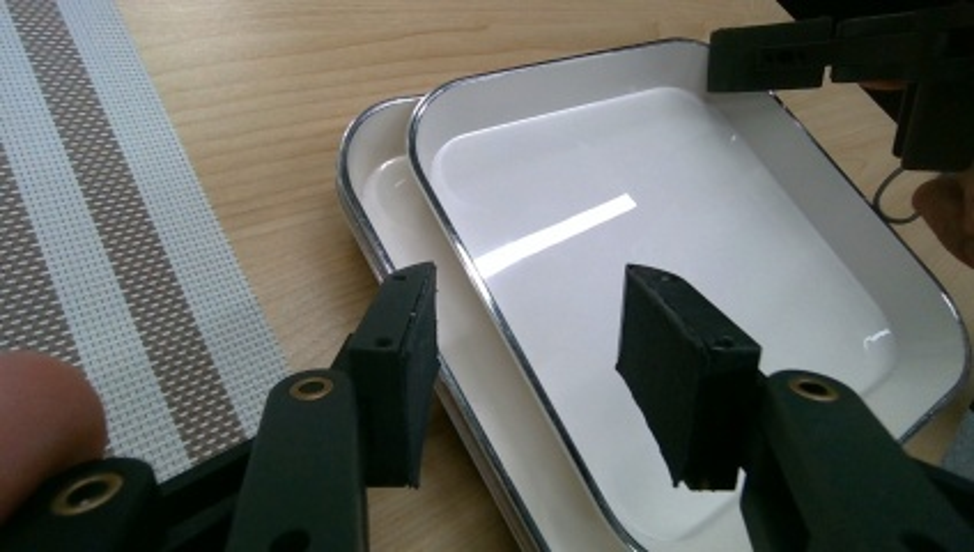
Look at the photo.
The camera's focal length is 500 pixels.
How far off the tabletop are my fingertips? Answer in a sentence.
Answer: The drop is 0.038 metres.
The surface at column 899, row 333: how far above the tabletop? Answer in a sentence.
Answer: Its height is 0.028 metres.
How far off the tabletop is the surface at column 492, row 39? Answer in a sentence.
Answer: It's 0.000 metres up.
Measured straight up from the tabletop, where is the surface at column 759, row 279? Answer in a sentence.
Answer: It's 0.018 metres up.
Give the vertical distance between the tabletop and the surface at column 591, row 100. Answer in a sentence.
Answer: It's 0.021 metres up.
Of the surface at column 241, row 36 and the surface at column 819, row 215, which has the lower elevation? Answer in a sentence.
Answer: It's the surface at column 241, row 36.
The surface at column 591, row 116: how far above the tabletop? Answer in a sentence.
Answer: Its height is 0.019 metres.
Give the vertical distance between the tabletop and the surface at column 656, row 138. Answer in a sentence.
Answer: It's 0.022 metres up.
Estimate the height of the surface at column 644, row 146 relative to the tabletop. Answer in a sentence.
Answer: Its height is 0.020 metres.
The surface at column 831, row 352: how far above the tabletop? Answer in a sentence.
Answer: It's 0.019 metres up.
